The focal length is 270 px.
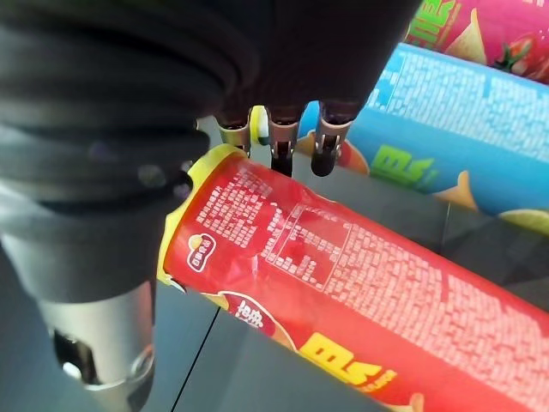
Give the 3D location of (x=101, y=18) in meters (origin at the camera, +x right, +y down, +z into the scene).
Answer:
(-0.022, -0.027, 0.037)

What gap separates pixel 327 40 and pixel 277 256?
6.9 centimetres

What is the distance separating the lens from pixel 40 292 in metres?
0.055

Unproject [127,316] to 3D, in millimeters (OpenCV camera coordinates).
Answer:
(-31, 23, 64)

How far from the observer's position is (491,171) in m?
0.143

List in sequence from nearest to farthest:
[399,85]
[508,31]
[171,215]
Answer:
[171,215] → [399,85] → [508,31]

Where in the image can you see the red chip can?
(360, 284)

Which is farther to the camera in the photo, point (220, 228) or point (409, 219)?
point (409, 219)

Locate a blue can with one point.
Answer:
(480, 120)

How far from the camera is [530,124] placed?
0.131 meters

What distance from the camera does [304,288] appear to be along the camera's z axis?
0.333ft

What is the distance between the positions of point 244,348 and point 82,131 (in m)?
0.271

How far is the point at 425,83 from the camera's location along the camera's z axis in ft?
0.451

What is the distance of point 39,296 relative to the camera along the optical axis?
56 millimetres

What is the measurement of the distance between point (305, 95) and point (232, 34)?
3.4 centimetres

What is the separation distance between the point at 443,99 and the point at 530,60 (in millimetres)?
161

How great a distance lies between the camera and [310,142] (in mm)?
167

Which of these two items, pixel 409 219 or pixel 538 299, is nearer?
pixel 538 299

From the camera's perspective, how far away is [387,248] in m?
0.106
